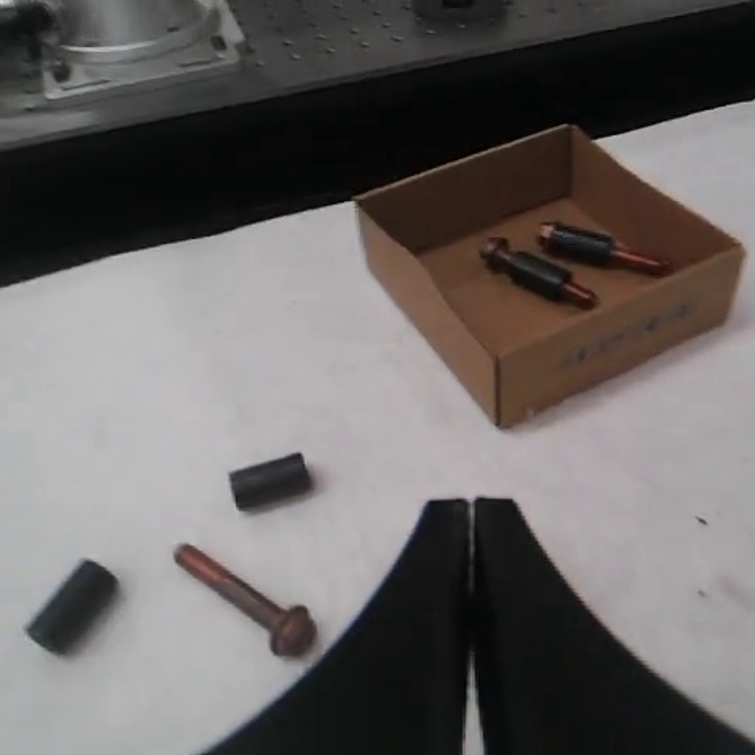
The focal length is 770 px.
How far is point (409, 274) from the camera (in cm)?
39.8
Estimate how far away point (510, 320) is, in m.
0.42
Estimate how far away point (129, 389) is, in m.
0.40
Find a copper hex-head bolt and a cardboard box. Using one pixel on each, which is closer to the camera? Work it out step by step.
Copper hex-head bolt: pixel (290, 625), depth ≈ 29.3 cm
Cardboard box: pixel (519, 349), depth ≈ 35.1 cm
Depths: 29.3 < 35.1
Answer: copper hex-head bolt
